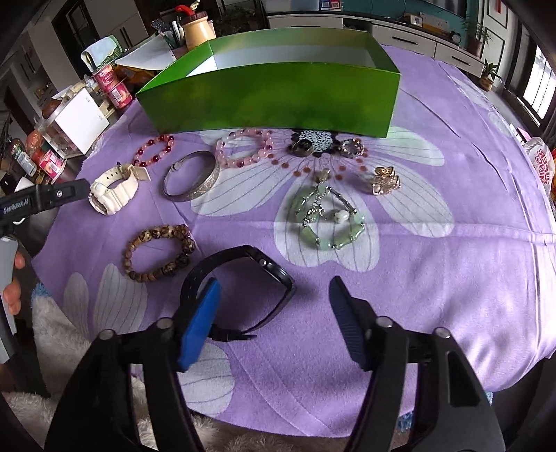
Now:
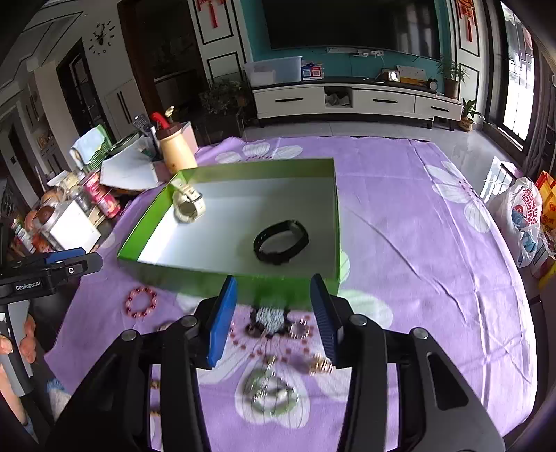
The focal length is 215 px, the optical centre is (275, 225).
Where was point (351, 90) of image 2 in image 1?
[370, 25]
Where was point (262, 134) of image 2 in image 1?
hidden
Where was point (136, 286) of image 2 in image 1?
[147, 140]
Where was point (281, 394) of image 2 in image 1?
[341, 217]
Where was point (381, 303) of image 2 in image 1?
[429, 143]
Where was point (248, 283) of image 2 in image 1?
[301, 76]
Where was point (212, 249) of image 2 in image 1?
hidden
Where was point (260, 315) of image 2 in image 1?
[304, 136]
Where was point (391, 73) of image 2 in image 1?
[413, 17]
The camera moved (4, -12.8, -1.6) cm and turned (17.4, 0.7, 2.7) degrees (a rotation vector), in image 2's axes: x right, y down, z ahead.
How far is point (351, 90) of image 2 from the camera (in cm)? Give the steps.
In image 1: (370, 25)
Lens distortion: too large to triangulate
Depth by eye: about 143.9 cm
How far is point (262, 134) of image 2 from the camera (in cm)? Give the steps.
In image 1: hidden, so can't triangulate
Depth by eye: about 170.7 cm
